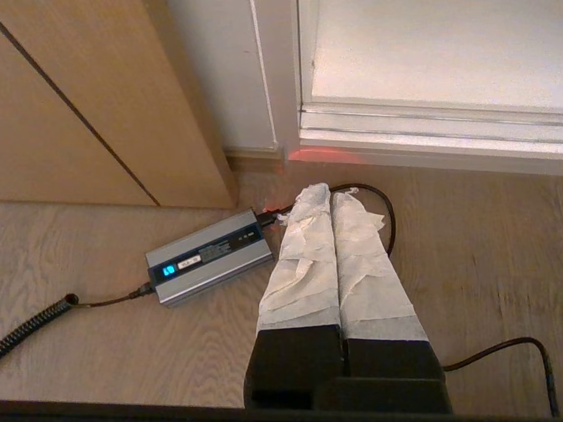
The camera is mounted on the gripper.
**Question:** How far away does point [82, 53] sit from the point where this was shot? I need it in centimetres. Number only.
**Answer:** 43.3

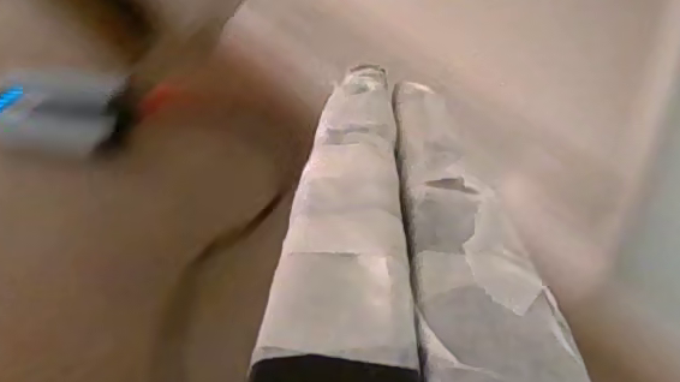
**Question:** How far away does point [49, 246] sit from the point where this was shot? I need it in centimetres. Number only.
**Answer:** 111.0

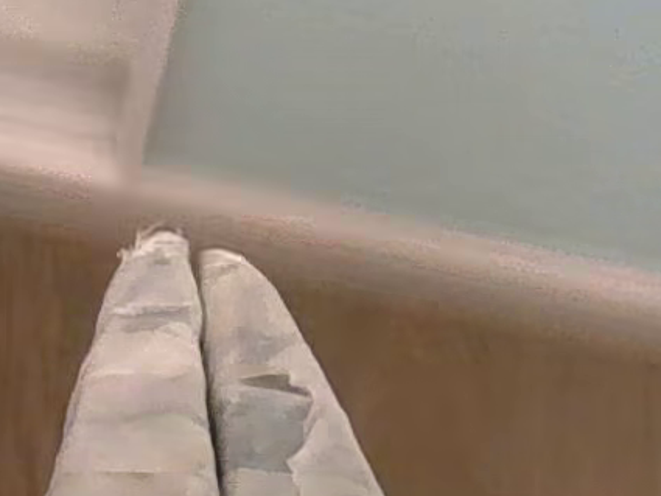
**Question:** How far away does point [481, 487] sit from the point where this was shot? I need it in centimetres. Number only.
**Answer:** 80.5

